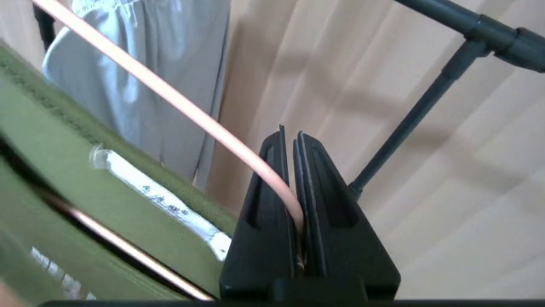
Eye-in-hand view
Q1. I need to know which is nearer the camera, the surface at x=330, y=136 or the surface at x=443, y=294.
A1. surface at x=330, y=136

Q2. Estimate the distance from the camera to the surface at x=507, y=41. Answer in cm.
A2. 27.6

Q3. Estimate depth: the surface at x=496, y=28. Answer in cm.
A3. 27.5

